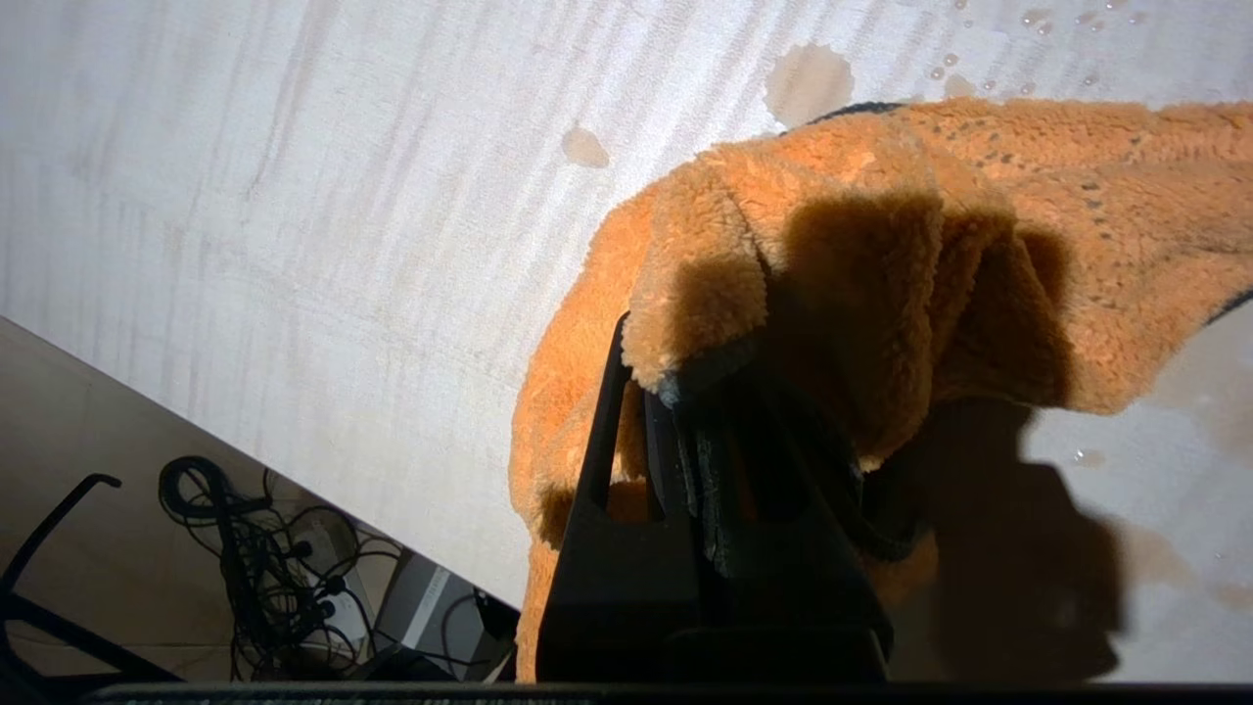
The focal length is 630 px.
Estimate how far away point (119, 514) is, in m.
1.404
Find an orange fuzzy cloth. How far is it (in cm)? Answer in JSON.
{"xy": [959, 248], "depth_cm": 11.7}
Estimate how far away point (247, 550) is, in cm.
118.3
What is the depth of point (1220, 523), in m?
0.145
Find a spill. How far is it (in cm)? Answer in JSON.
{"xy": [811, 76], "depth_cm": 16.0}
